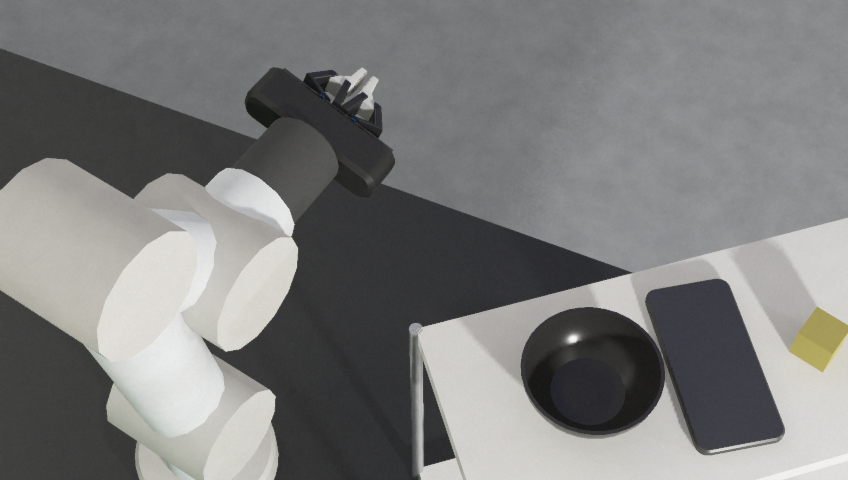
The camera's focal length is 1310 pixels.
Which one's nearer, point (162, 447) or the block at pixel (819, 339)? The block at pixel (819, 339)
How far does the camera sit from the bowl at pixel (592, 372)? [mm] Roughly is fine. Don't use digits. One thousand twenty-four millimetres
What's the z-distance of the phone at pixel (714, 367) from the camera? [mm] Roughly is fine. Don't use digits. One thousand twenty-one millimetres
Depth check: which is nearer the camera, point (819, 383) or point (177, 138)? Point (819, 383)
Give the depth of point (534, 429) relative to the camera. [mm] Roughly is fine. Don't use digits. One thousand one millimetres
